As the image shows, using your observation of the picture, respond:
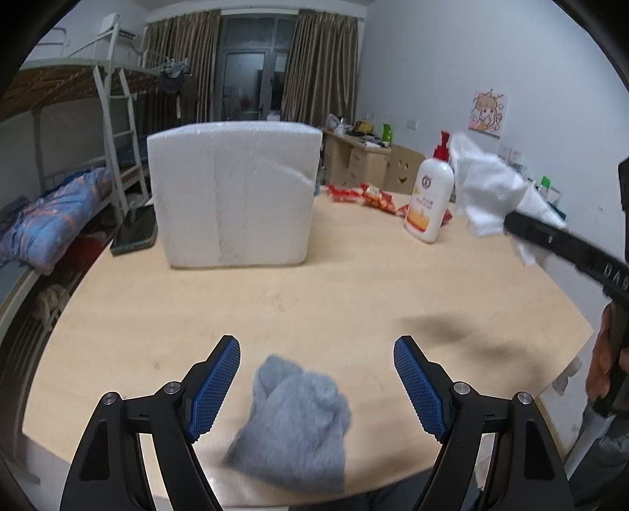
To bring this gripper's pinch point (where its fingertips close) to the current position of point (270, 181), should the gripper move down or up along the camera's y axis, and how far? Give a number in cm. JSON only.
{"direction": "up", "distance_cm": 12.5}

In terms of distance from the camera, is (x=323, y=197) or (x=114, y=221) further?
(x=114, y=221)

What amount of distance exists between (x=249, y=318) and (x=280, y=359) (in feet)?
0.22

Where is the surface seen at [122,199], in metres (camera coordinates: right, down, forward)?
(-1.295, -0.495, 1.183)

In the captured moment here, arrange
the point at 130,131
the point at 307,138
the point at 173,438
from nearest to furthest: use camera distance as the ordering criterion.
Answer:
the point at 173,438, the point at 307,138, the point at 130,131

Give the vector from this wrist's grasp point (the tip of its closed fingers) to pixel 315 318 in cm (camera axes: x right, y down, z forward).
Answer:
(0.0, 0.9, 10.1)

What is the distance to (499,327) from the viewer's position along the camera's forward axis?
0.800 ft

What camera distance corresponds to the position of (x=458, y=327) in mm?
240

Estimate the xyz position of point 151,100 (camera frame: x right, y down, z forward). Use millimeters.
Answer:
(-2435, -2553, 2241)

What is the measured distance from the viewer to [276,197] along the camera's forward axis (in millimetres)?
235

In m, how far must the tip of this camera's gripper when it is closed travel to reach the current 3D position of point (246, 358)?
0.09

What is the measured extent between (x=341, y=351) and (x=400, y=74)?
108.69 inches

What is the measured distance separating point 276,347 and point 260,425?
83 millimetres

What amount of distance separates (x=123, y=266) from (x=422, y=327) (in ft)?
1.25

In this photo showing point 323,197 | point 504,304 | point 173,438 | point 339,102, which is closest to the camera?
point 173,438

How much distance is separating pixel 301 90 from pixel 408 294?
142.26 inches

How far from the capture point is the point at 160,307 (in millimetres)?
213

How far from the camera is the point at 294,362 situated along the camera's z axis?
0.624 ft

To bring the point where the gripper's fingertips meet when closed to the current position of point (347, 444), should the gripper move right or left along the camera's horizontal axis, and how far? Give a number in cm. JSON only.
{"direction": "right", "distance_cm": 2.2}

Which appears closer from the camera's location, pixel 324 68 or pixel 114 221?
pixel 114 221

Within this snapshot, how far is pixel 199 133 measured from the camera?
17.6 cm

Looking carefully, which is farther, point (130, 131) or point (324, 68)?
point (324, 68)

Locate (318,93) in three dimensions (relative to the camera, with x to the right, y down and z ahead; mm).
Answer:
(29, -2599, 2795)

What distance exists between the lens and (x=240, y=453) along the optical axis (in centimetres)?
11.2

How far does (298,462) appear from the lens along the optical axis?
0.361 feet

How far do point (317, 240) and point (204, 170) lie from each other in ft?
0.64

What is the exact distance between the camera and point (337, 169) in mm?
2417
